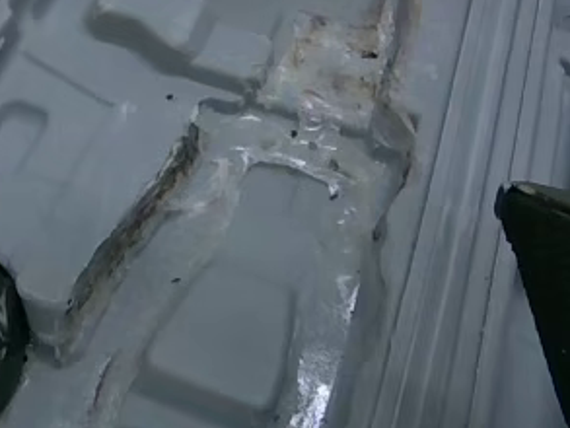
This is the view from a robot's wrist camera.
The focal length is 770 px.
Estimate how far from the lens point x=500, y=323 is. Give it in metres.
approx. 0.157 metres

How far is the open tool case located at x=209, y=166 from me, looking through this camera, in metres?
approx. 0.176 metres

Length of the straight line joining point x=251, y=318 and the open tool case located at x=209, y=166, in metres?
approx. 0.038 metres

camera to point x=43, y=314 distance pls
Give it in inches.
approx. 5.8 inches

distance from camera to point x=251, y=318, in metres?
approx. 0.158 metres

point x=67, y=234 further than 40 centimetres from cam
no

